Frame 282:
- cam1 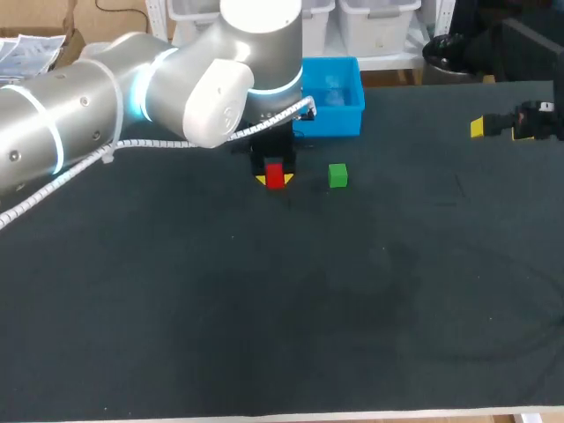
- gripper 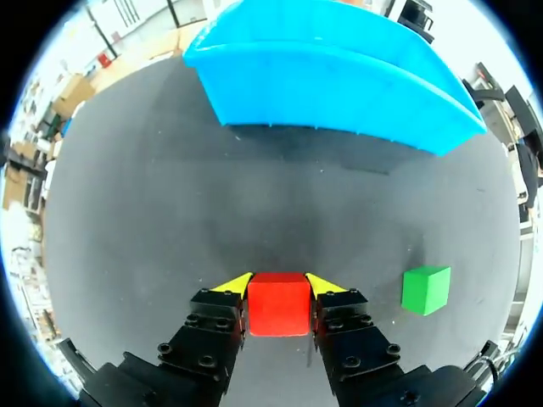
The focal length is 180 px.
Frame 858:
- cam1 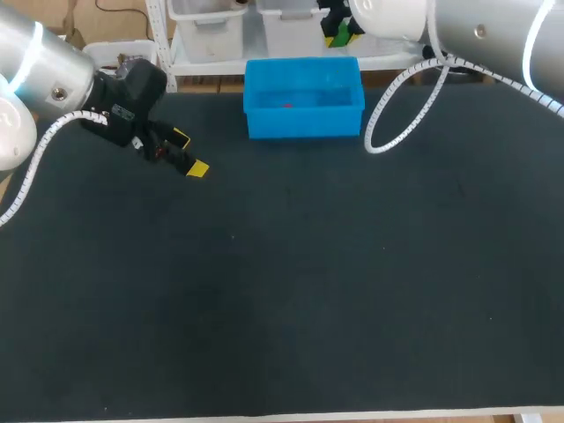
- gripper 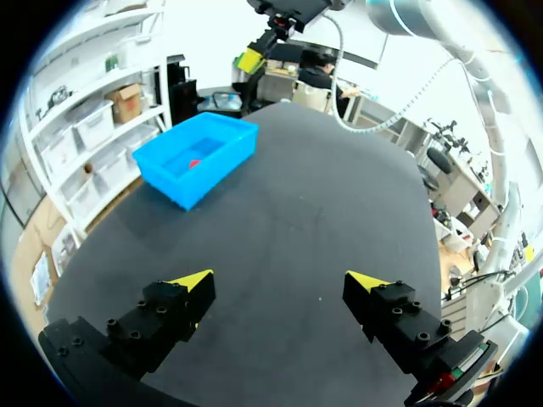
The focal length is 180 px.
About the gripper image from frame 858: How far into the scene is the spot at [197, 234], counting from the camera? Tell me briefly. Roughly 249mm.
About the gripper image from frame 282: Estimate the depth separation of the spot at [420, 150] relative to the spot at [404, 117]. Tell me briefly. 37mm, approximately.
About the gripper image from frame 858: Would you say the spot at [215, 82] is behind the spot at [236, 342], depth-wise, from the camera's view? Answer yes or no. yes
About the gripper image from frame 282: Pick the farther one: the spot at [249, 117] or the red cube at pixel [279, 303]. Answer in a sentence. The spot at [249, 117] is the farther one.
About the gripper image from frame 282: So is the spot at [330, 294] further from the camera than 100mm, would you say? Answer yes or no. no
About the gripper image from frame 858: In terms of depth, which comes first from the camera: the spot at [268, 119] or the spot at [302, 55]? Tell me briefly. Going with the spot at [268, 119].
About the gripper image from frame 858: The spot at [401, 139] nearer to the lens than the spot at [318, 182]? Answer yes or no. no
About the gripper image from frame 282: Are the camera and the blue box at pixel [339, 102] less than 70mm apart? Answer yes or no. no
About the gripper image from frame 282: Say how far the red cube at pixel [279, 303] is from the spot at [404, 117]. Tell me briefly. ~142mm
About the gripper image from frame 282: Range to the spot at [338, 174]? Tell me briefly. Somewhere near 119mm.
